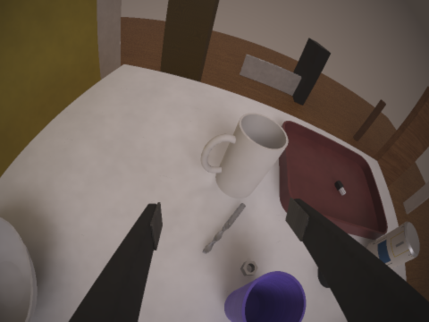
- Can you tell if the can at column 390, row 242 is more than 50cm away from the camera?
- No
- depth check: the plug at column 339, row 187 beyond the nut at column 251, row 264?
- Yes
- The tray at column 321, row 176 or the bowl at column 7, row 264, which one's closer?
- The bowl
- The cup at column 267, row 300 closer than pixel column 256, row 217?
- Yes
